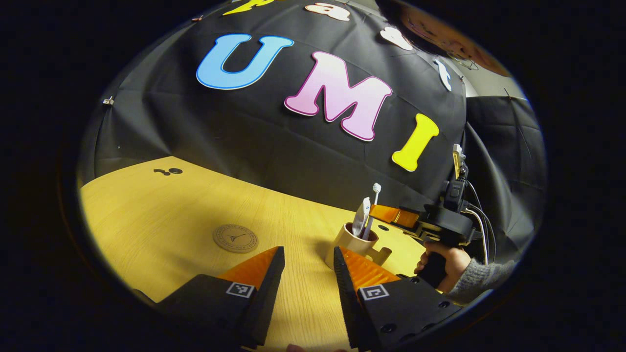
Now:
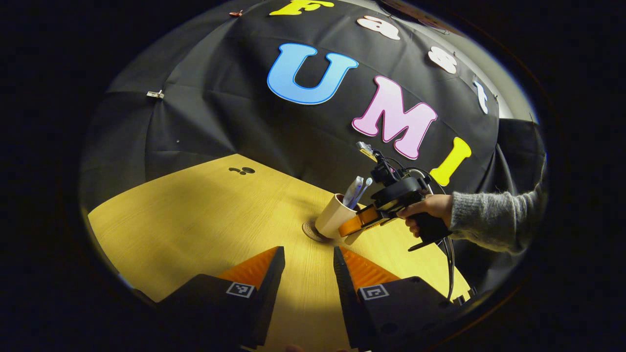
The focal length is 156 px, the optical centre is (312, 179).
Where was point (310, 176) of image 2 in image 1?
[248, 174]
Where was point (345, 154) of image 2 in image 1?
[282, 142]
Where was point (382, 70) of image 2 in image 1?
[322, 46]
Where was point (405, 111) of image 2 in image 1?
[351, 86]
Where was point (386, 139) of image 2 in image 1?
[330, 117]
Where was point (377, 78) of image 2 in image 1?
[316, 53]
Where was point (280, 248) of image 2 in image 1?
on the gripper
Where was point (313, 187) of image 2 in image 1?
[250, 186]
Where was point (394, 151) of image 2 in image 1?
[342, 132]
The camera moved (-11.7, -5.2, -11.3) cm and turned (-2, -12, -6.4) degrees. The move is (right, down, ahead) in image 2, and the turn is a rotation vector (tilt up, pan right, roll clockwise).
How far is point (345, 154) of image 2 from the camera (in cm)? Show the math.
Same point in image 1: (282, 142)
Lens distortion: too large to triangulate
Depth by eye ≈ 63.7 cm
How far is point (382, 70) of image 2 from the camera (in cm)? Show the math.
Same point in image 1: (322, 46)
Lens distortion: too large to triangulate
Depth by eye ≈ 45.4 cm
